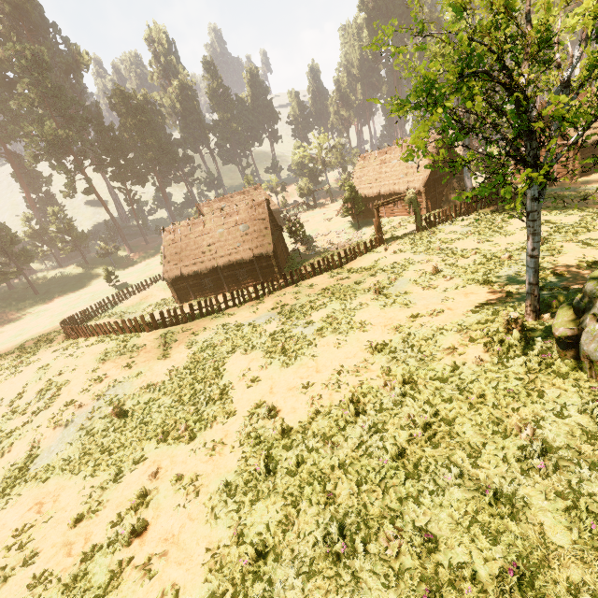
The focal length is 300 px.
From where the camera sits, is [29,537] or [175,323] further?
[175,323]

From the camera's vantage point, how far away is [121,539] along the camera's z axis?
8.20 metres

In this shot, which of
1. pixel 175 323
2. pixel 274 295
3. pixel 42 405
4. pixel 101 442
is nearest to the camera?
pixel 101 442

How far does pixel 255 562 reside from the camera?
643 cm

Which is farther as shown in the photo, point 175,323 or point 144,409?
point 175,323

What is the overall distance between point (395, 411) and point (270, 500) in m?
4.20

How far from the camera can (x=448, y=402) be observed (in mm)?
8406

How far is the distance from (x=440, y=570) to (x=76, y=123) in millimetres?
74765

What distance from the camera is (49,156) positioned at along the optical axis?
5569 centimetres

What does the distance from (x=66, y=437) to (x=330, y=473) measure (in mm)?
12850

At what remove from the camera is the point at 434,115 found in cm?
547

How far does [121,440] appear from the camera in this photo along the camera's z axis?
503 inches

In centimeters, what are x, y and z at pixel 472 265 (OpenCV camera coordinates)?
(978, -187, 1688)

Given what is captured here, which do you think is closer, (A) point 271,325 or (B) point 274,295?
(A) point 271,325

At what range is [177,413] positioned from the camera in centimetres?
1335

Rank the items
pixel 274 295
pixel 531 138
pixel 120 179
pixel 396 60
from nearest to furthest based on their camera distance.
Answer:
1. pixel 396 60
2. pixel 531 138
3. pixel 274 295
4. pixel 120 179

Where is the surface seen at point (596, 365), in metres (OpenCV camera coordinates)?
(6.78, 1.52, 6.81)

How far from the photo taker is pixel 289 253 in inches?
1515

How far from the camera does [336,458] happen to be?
8008 mm

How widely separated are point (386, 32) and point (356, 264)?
55.6 ft

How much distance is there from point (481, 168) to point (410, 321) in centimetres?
661

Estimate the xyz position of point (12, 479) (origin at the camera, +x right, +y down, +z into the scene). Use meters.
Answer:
(-11.69, 7.38, 12.20)

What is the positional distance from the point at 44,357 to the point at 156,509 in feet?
59.5
